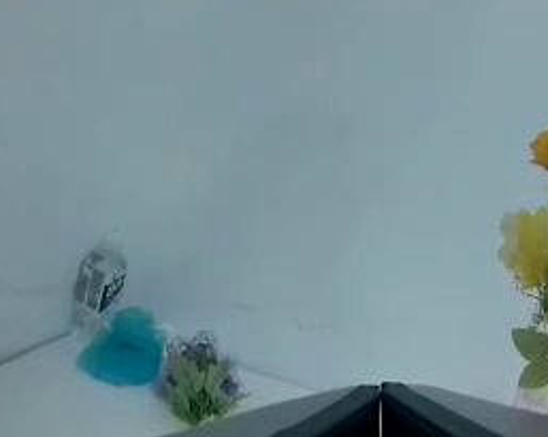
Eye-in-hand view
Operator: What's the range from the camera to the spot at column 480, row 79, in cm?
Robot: Close to 59.9 centimetres.
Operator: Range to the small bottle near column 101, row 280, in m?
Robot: I'd estimate 0.528 metres.
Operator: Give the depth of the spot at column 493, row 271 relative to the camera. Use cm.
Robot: Close to 58.2 centimetres.
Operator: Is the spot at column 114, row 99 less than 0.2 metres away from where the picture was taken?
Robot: nope
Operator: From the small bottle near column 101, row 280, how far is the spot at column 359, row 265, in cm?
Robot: approx 46.3 centimetres
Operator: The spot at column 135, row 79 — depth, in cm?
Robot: Estimated at 51.5 centimetres.
